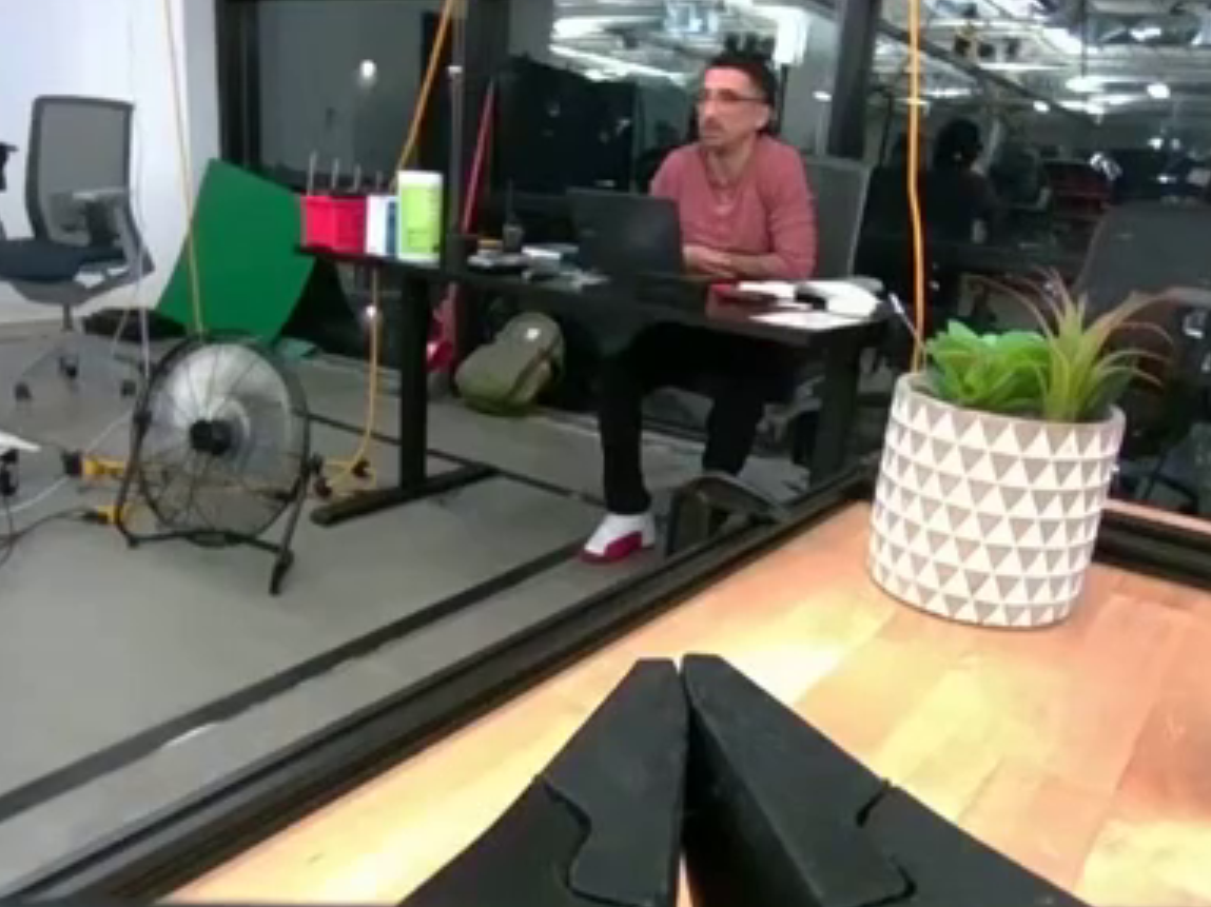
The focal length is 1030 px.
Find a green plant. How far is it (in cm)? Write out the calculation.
Position in the image: (1054, 371)
Edges: (936, 335), (1142, 365)
Size in the image = sqrt((1142 - 936)^2 + (365 - 335)^2) = 208 px
Physical size: about 11.7 cm
Depth = focal length * physical size / size in the image = 1030 * 11.7 / 208 = 57.9 cm
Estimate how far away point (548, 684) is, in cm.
49.3
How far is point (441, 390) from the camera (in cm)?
381.6
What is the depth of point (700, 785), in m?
0.085
